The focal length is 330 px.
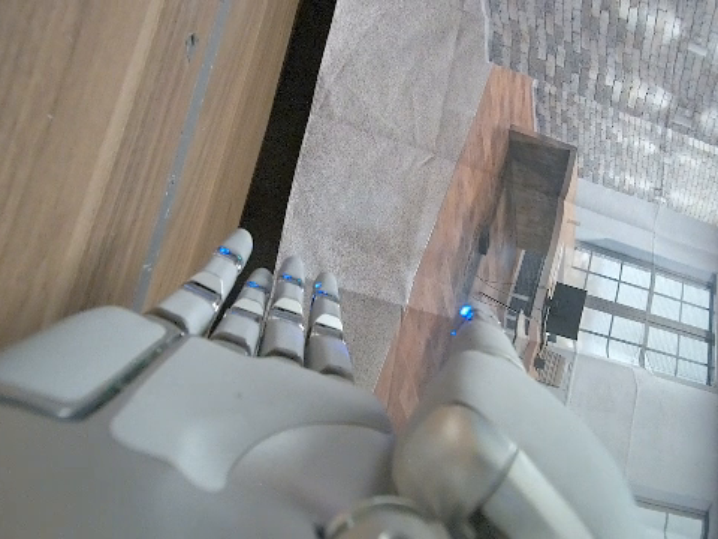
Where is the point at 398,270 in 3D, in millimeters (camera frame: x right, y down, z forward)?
(58, 2, 494)

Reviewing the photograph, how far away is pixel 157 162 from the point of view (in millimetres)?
218

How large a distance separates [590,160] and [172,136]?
623 millimetres

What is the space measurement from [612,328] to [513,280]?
186mm

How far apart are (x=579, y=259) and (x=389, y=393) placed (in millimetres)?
368

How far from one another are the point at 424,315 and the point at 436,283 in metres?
0.05

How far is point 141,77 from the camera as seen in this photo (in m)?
0.18

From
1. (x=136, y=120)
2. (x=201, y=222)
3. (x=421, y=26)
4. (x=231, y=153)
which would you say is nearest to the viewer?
(x=136, y=120)

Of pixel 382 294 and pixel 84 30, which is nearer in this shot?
pixel 84 30

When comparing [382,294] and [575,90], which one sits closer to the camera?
[382,294]

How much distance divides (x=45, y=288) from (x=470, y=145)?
1.756ft

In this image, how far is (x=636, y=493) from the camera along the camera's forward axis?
0.54 meters

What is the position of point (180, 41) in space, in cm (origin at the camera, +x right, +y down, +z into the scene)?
(-11.5, -13.5, 21.0)

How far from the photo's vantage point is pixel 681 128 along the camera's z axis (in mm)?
614

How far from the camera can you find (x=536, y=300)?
0.53 meters

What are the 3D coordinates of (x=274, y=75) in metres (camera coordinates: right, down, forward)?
(-0.125, -0.262, 0.487)

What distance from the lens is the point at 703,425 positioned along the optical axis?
57.2 centimetres

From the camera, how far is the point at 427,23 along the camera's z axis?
0.54 metres

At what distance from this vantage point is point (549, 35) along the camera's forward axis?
57.8 cm

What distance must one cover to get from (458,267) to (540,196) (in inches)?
7.03

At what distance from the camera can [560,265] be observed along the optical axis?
0.55 meters

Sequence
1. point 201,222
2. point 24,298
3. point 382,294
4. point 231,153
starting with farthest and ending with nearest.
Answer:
point 382,294
point 231,153
point 201,222
point 24,298
